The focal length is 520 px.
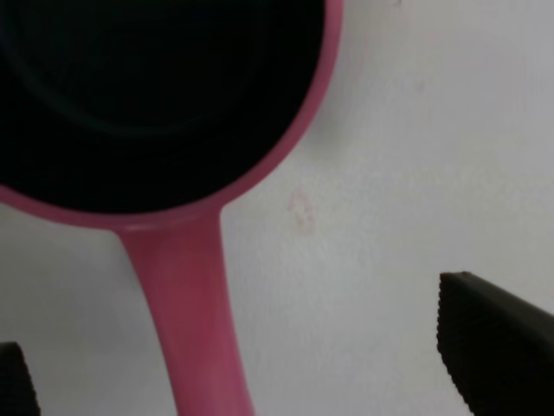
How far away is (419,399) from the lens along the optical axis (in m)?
0.175

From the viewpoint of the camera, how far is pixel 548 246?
0.160 meters

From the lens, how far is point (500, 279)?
16.3cm

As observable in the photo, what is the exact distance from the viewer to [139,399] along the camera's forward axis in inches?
6.69

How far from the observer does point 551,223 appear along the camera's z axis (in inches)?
6.22

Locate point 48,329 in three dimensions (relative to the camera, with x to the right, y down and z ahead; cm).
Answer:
(-7.0, 3.6, 16.2)

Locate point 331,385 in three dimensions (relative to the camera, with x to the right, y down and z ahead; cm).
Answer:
(1.9, 5.7, 17.2)

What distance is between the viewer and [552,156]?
0.151m

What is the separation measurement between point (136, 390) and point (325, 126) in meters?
0.103

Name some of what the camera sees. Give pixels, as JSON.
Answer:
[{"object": "saucepan", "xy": [286, 148]}]

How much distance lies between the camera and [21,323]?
0.526 feet

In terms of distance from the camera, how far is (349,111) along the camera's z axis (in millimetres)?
145

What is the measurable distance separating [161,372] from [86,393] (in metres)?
0.024
